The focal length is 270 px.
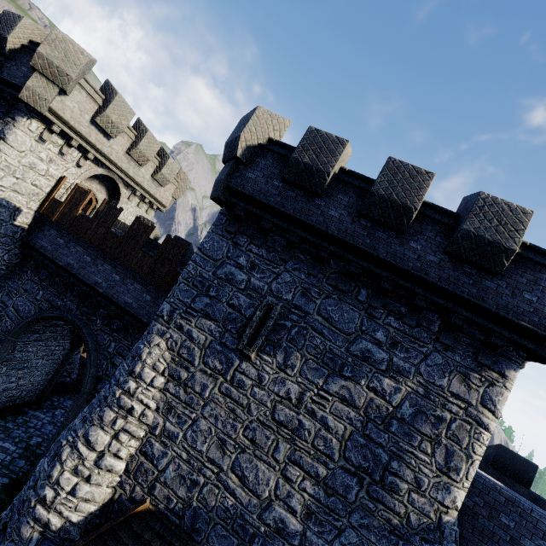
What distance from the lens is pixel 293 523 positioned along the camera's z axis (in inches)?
278

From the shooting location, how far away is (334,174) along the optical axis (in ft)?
27.3

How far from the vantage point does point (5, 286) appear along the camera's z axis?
1384 cm

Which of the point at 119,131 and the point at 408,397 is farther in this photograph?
the point at 119,131

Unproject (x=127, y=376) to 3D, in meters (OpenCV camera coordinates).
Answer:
(-4.43, 3.16, 8.31)

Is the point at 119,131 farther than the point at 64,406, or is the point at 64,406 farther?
the point at 64,406

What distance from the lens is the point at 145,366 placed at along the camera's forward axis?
8305 mm

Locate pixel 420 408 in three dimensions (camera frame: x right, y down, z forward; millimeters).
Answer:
(3875, 3560, 7188)

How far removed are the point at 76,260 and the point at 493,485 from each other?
17711mm

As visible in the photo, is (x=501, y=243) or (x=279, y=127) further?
(x=279, y=127)

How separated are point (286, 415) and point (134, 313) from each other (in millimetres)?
8013

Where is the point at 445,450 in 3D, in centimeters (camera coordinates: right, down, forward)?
(437, 448, 691)

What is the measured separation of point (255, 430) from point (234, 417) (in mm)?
697

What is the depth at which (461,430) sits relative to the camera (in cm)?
695

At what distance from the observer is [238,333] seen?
27.2 ft

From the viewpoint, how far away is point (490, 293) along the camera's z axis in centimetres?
709

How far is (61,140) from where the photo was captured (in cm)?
1320

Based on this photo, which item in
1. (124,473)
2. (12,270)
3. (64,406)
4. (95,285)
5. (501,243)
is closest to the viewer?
(501,243)

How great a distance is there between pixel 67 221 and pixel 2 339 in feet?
21.3

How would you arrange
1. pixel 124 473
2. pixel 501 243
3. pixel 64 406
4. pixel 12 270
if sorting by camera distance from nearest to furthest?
pixel 501 243, pixel 124 473, pixel 12 270, pixel 64 406

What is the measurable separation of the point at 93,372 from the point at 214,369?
7390 mm

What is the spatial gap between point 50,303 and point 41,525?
9160 mm

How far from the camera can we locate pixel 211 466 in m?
7.62
